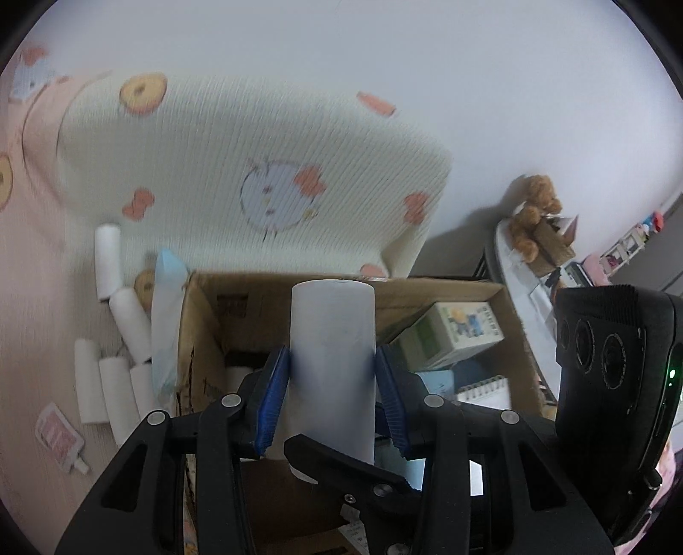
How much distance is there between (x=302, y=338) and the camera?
4.44 inches

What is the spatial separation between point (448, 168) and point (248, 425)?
13.82 inches

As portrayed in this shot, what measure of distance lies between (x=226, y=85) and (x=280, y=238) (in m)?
0.218

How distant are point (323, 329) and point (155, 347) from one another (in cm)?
20.0

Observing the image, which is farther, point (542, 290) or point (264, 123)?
point (542, 290)

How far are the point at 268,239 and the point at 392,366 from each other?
0.295 metres

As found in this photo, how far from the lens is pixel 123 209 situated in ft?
0.787

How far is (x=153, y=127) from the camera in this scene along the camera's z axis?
0.184 m

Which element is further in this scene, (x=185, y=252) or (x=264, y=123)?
(x=185, y=252)

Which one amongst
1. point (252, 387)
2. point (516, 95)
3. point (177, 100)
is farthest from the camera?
point (516, 95)

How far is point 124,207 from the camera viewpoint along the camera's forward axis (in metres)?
0.239

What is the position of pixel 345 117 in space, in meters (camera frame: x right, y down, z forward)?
(0.009, -0.185, 0.244)

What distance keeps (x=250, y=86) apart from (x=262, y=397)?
27.3cm

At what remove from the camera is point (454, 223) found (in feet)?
2.021

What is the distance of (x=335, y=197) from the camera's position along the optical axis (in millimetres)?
320

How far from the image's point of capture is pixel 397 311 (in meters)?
0.238

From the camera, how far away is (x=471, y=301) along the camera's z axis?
0.249 meters

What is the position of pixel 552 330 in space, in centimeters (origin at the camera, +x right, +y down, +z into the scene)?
(57.3, 11.5, 51.5)

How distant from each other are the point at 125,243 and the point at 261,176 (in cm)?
21.5

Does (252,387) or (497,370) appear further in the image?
(497,370)

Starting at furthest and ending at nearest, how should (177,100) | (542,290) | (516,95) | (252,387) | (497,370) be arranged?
1. (542,290)
2. (516,95)
3. (497,370)
4. (177,100)
5. (252,387)

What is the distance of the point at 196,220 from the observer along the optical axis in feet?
0.968

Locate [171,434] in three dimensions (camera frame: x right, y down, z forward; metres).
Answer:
(-0.053, 0.047, 0.062)
